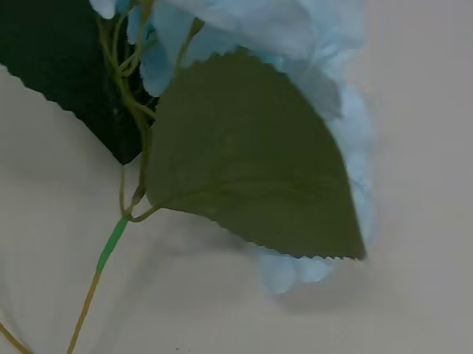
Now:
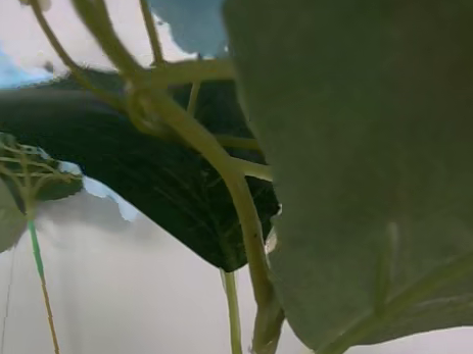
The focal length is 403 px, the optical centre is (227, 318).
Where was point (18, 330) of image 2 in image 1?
out of view
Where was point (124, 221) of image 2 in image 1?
out of view
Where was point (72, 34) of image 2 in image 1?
out of view
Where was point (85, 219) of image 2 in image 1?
out of view
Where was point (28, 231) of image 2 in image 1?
out of view
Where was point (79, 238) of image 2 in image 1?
out of view
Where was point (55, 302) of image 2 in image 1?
out of view
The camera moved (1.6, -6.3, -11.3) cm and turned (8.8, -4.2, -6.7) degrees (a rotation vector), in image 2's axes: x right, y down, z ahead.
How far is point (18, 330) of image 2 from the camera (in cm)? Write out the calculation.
Match in image 1: out of view, so can't triangulate
Depth ≈ 35.4 cm
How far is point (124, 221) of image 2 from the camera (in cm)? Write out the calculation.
Match in image 1: out of view, so can't triangulate
Depth ≈ 33.6 cm
